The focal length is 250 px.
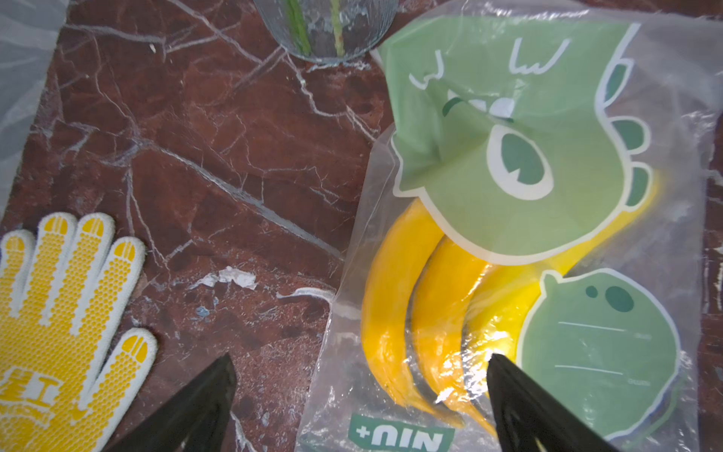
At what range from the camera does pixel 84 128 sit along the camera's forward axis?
0.227 meters

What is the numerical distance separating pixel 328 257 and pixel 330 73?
0.483 ft

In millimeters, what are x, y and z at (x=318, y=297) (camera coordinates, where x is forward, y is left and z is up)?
(196, 32, -53)

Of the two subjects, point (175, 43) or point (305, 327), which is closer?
point (305, 327)

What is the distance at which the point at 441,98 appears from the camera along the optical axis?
0.153 meters

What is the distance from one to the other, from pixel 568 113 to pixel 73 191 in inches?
15.04

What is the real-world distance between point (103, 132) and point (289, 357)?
247mm

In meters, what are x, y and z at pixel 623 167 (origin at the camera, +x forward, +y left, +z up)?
(0.145, -0.151, 0.031)

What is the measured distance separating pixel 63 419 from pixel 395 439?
24.7 cm

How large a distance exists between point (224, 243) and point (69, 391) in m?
0.153

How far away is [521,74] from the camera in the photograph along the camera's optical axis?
0.144 meters

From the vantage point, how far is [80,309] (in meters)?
0.200

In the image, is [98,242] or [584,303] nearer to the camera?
[584,303]

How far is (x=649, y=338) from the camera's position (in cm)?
16.5

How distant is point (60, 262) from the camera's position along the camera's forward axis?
0.207 metres

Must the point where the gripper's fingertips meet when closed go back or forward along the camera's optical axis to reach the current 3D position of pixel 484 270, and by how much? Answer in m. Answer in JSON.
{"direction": "forward", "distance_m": 0.052}

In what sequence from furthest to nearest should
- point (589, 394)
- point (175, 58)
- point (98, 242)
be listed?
1. point (175, 58)
2. point (98, 242)
3. point (589, 394)

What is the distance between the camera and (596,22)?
0.131 meters

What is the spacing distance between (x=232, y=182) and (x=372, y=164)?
0.117m

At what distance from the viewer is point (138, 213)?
0.214 m

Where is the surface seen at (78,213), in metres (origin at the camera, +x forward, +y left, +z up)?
(0.217, 0.242, 0.009)

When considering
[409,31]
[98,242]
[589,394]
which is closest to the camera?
[409,31]

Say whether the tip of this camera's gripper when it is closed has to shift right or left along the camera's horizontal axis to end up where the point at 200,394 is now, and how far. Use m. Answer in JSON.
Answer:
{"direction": "left", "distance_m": 0.049}

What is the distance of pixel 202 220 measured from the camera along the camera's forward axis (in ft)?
0.687

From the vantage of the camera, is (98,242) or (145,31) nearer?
(98,242)

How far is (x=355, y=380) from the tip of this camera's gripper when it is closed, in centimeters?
10.9

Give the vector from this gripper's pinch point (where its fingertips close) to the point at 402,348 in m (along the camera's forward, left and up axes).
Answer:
(0.069, -0.027, -0.025)
